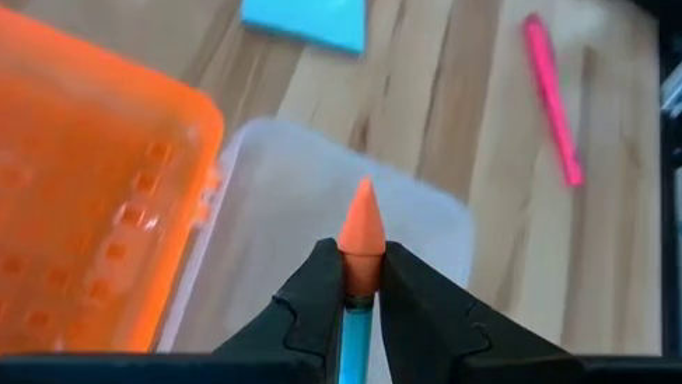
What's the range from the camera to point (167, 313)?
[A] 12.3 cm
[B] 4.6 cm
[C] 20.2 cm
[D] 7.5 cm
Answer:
C
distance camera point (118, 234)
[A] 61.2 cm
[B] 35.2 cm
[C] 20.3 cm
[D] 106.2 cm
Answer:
C
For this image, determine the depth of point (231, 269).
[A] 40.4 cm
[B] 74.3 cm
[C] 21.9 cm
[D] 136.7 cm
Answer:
C
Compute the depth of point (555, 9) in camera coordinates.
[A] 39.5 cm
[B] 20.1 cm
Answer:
A
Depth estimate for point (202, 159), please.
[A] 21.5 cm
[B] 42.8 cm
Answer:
A
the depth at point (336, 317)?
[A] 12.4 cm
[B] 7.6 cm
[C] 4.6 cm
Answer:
B
